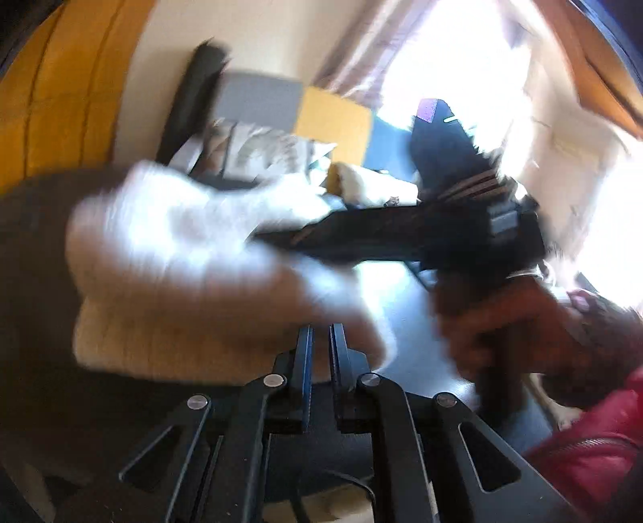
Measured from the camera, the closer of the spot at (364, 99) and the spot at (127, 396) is the spot at (127, 396).
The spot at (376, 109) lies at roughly 1.13 metres from the camera.
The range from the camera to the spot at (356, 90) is 1.06 metres.
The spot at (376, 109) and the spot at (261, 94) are 0.65 metres apart.
